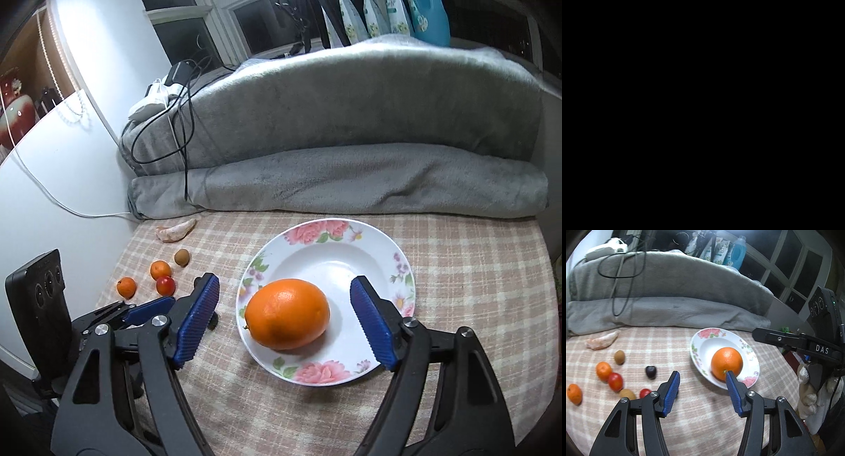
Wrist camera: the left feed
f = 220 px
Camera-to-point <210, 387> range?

18.0 cm

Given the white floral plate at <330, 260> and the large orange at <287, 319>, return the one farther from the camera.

The white floral plate

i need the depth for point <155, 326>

6.6 cm

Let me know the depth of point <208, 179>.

34.9 cm

